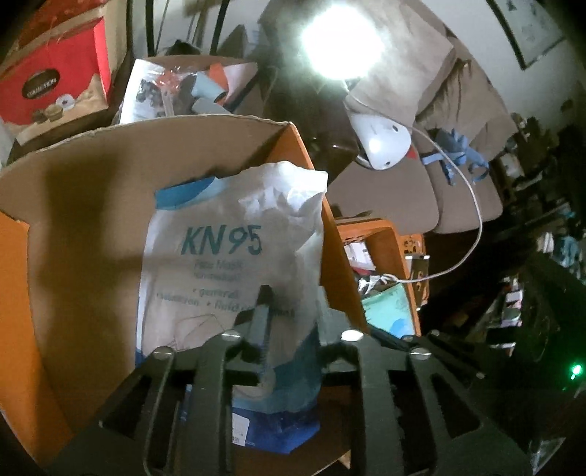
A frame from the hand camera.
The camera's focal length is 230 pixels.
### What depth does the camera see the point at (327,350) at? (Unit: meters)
0.081 m

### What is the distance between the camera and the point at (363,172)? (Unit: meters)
0.578 m

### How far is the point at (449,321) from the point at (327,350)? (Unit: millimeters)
1356 mm

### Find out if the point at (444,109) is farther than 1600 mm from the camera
no

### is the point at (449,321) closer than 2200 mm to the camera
yes

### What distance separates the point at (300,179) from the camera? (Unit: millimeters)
140 mm

